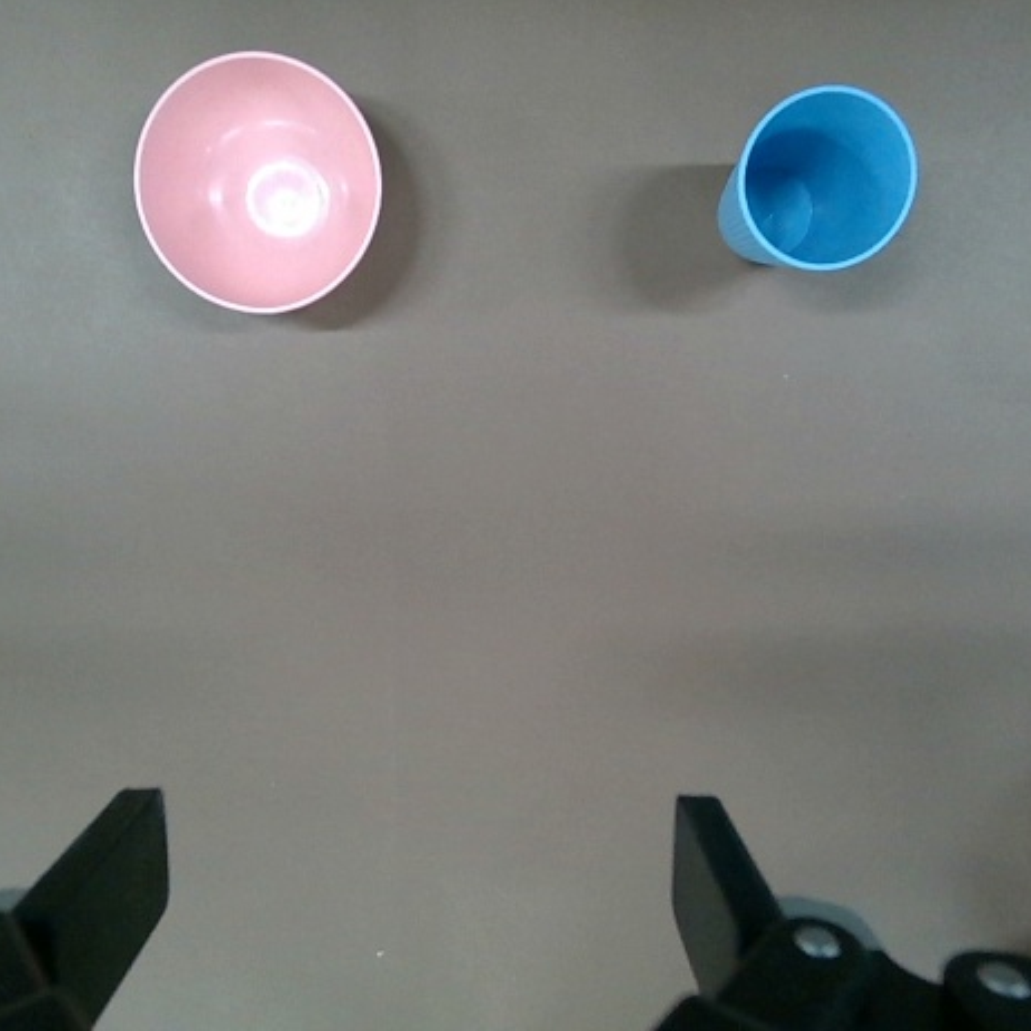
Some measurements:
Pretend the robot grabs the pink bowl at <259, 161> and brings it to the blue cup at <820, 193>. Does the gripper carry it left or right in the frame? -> Right
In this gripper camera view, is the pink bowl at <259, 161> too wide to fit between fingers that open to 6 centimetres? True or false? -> True
